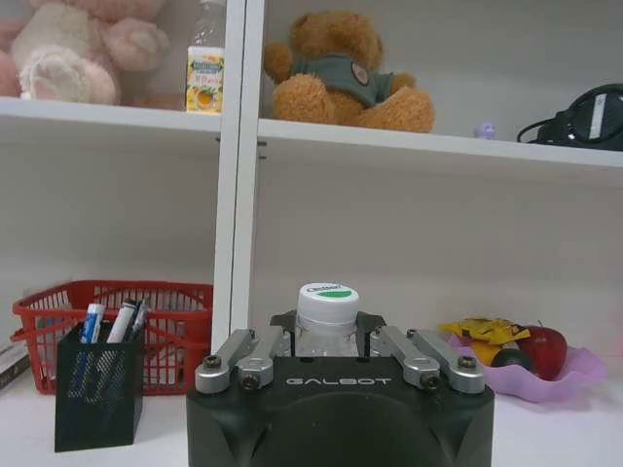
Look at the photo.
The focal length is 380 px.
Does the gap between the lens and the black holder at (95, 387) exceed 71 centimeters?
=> No.
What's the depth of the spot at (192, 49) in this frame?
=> 41.7 centimeters.
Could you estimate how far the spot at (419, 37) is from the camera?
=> 64.5 centimeters.
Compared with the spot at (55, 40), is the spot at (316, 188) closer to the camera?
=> No.
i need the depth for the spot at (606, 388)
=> 59.5 centimeters.
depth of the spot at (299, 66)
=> 53.3 centimeters.
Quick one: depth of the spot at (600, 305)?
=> 72.8 centimeters.
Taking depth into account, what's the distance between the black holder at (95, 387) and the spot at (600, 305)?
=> 85.1 centimeters.
